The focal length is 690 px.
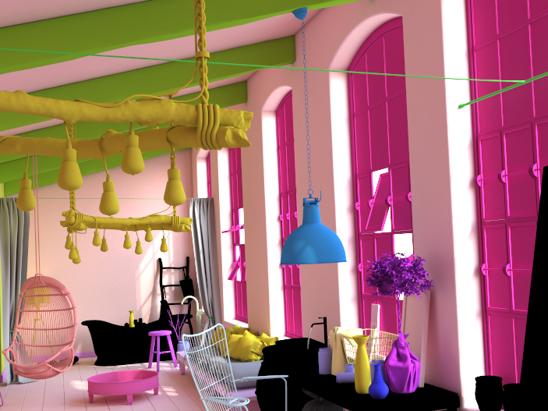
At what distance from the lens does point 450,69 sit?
4.67 metres

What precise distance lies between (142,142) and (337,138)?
348 cm

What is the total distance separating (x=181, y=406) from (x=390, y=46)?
485cm

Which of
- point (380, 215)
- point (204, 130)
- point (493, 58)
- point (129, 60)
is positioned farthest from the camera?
point (129, 60)

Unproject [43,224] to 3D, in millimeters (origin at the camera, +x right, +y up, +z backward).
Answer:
(-4145, -340, -12597)

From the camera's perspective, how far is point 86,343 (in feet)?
41.5

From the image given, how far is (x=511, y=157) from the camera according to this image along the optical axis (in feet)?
14.2

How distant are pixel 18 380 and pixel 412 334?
7421mm

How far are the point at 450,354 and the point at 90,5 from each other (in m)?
3.42

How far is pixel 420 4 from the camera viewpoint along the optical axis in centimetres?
495

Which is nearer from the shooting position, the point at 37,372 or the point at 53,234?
the point at 37,372

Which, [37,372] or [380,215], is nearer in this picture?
[380,215]

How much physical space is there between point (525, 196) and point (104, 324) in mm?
9459

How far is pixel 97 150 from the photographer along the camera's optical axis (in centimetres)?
363

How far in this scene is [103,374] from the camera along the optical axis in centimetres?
911

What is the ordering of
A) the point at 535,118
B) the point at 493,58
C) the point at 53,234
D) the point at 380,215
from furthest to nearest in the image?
1. the point at 53,234
2. the point at 380,215
3. the point at 493,58
4. the point at 535,118

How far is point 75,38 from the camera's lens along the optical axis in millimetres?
4876

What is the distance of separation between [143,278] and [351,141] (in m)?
7.40

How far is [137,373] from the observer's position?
925cm

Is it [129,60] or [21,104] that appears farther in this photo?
[129,60]

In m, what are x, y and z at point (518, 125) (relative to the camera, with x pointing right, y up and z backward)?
(1.51, 0.49, -4.23)

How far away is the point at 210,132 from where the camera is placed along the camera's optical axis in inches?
122

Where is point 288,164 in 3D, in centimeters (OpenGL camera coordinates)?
(18, 51, -853)
